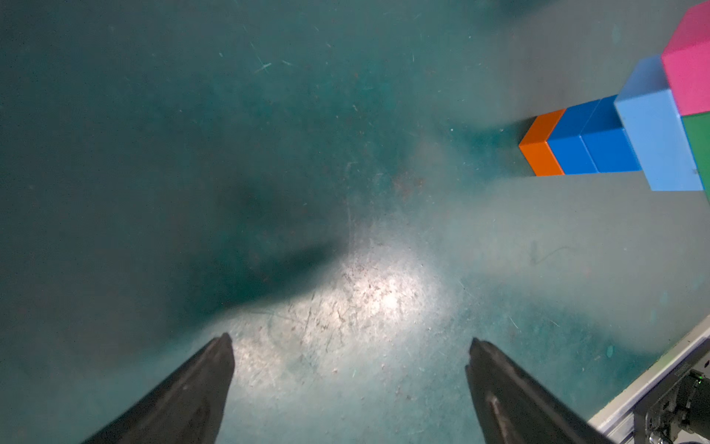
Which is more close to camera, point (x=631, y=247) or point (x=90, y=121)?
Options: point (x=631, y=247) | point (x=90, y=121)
point (x=90, y=121)
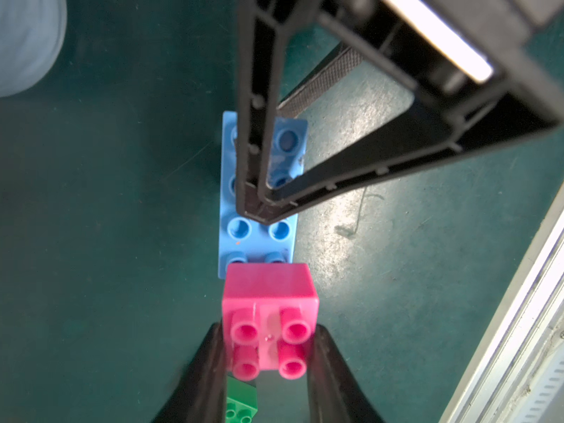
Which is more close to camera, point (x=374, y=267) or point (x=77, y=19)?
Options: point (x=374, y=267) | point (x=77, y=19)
point (x=77, y=19)
